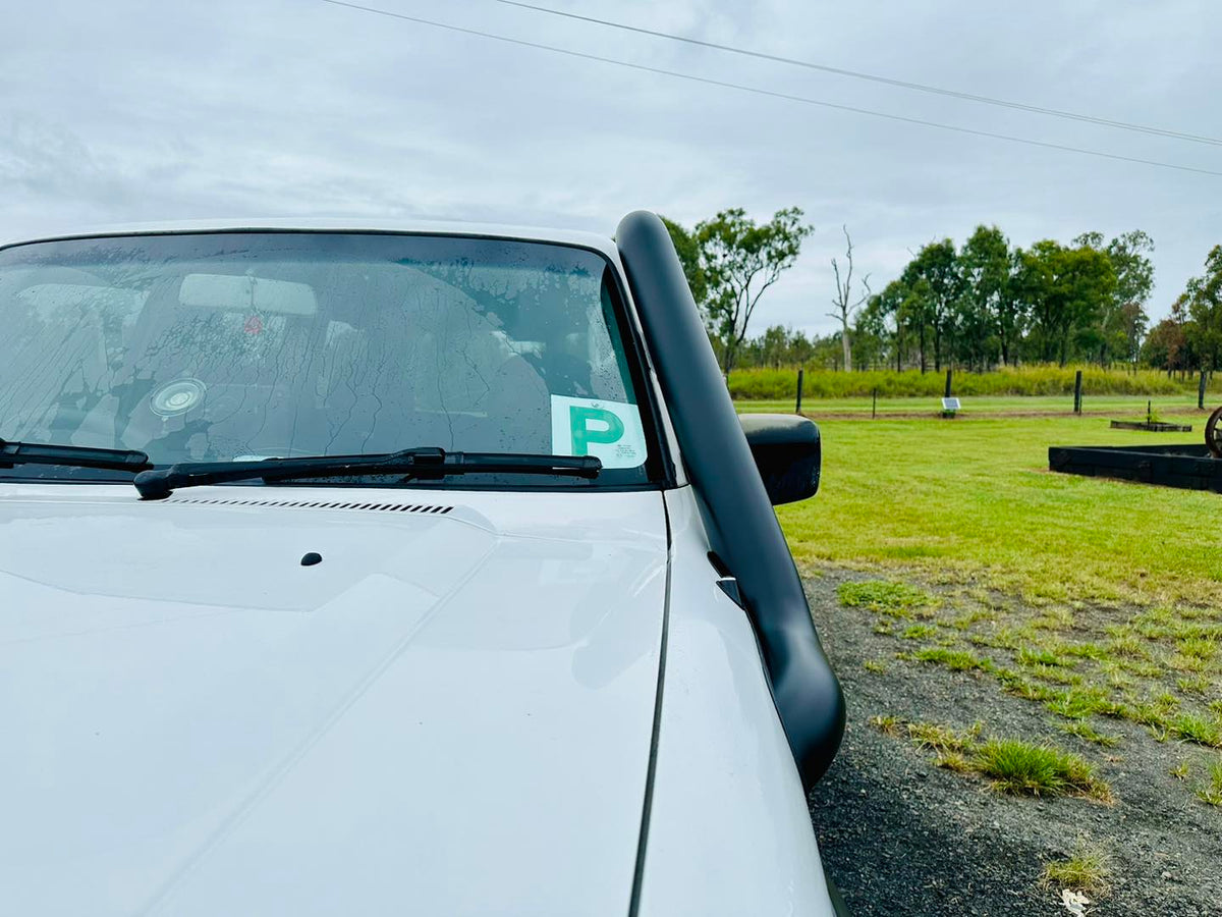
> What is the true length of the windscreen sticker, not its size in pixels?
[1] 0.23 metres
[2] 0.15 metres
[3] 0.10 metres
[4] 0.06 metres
2
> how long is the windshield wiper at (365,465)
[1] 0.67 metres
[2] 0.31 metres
1
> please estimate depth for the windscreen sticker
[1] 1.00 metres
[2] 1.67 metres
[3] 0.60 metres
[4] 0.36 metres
2
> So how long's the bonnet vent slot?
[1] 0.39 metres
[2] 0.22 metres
1
